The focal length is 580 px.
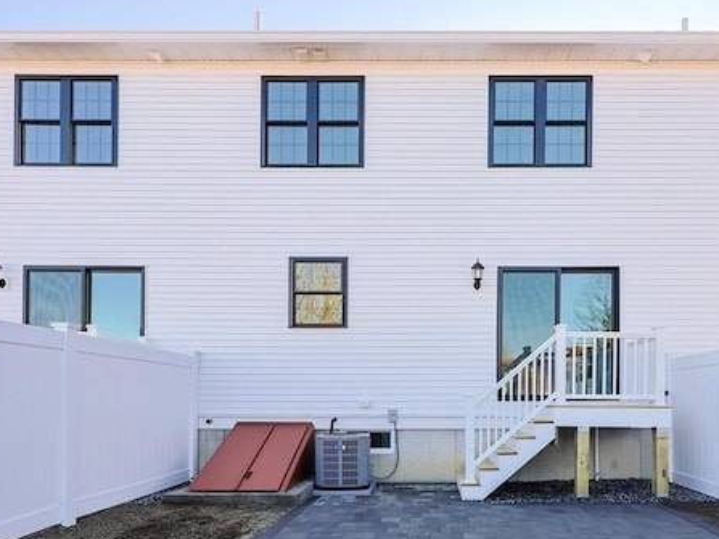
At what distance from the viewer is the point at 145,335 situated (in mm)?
7914

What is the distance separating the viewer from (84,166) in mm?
8049

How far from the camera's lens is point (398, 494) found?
269 inches

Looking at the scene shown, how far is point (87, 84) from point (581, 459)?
7966 mm

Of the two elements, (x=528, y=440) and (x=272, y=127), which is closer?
(x=528, y=440)

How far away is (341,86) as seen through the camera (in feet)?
26.2

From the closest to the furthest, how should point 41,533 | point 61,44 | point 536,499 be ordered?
1. point 41,533
2. point 536,499
3. point 61,44

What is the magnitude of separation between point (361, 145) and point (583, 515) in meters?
5.16

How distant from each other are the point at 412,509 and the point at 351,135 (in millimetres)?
4750

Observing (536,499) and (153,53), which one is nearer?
(536,499)

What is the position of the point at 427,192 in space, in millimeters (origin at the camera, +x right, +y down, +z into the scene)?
(913, -1034, 7766)

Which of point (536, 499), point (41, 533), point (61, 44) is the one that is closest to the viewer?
point (41, 533)

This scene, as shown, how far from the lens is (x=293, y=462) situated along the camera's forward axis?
690cm

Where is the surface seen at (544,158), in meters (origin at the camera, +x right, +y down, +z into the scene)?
(2.49, -1.49, 7.70)

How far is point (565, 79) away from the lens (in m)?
7.73

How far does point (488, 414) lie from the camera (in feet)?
22.1

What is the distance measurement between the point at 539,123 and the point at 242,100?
4029 millimetres

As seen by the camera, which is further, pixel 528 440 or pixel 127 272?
pixel 127 272

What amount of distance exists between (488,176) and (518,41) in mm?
1717

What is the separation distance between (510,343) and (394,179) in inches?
105

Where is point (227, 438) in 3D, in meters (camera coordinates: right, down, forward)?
(-1.65, 2.13, 7.46)

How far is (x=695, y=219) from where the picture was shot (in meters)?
7.46

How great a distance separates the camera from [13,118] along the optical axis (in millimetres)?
8124
